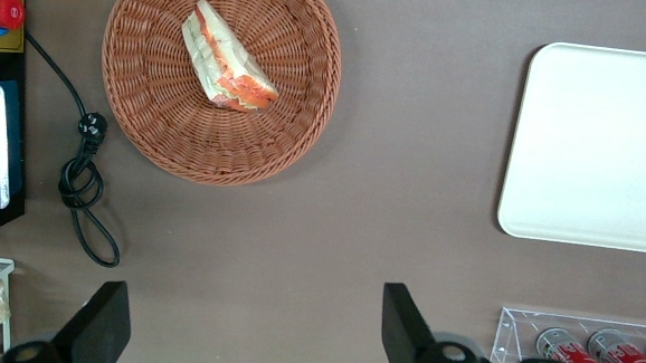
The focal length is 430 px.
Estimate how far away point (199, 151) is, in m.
0.578
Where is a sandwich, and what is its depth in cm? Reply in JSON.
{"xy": [224, 59], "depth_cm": 46.4}
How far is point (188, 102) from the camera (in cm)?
57.5
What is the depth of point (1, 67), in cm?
52.8
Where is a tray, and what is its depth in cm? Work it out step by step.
Position in the image: (579, 145)
Edge pixels: (569, 243), (591, 46)
Span in the image = √((591 − 569)² + (243 − 46)²) = 198 px
True span ≈ 26.7 cm
Depth = focal length × true span / span in the image = 430 × 26.7 / 198 = 58.0 cm
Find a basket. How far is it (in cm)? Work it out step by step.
Position in the image: (154, 117)
Edge pixels: (102, 63), (340, 63)
Span in the image = 340 − 102 = 238 px
True span ≈ 29.1 cm
Depth = focal length × true span / span in the image = 430 × 29.1 / 238 = 52.6 cm
